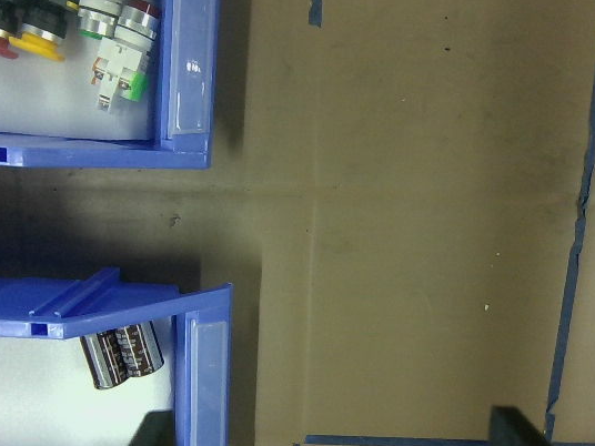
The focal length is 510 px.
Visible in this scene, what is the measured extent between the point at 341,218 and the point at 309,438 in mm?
215

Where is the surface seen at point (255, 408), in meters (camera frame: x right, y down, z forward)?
(-0.039, 0.174, 0.477)

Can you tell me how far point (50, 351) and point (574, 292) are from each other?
0.46 m

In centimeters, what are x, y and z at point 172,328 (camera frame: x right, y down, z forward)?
(-10.6, 9.0, 43.2)

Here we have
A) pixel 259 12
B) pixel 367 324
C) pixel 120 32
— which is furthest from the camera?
pixel 367 324

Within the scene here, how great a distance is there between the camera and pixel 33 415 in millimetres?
447

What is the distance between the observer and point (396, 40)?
42.0 centimetres

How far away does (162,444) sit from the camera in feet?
0.42

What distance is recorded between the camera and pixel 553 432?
1.589 ft

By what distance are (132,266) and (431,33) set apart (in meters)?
0.32

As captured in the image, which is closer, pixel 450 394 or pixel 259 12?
pixel 259 12

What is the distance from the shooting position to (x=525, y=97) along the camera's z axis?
0.43 m

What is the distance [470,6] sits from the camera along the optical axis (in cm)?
41.6

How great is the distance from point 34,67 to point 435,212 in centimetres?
34.5

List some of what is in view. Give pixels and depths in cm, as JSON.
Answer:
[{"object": "battery box", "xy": [205, 402], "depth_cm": 39.9}]

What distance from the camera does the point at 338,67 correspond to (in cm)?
42.3

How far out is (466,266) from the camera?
1.491 ft

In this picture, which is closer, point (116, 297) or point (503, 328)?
point (116, 297)
